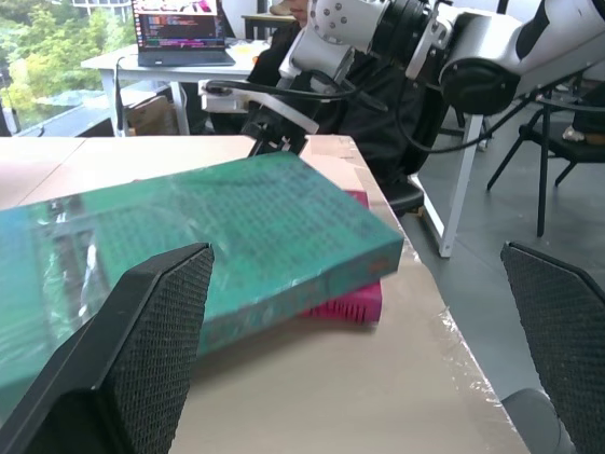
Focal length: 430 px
Let me know the depth of the book at pixel (190,234). (Unit: centimeters) Return JSON.
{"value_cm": 26.9}
Tell me if the laptop at pixel (178,17) is nearer to the camera than 70 centimeters. Return JSON.
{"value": false}
How far is the point at (492,73) from me, looking through this camera? (Unit: centimeters) Return JSON.
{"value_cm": 31.4}
Please compute the straight-line distance between the book at pixel (190,234) and the laptop at pixel (178,17). (Unit: centimeters) Return JSON.
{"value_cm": 126.0}
Please tell me the depth of the point at (448,386) as seen from the camera. (Unit: centimeters) Return JSON.
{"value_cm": 24.6}
closest to cam between the point at (369,178) and the point at (206,49)? Return JSON.
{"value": "point at (369,178)"}
How far does the camera sit from the point at (126,280)? (Unit: centimeters) Return JSON.
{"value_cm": 7.5}
If you measured straight from the point at (335,366) to the point at (369,178) with a ruler, what would you get? (Unit: centimeters) Return JSON.
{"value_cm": 32.1}
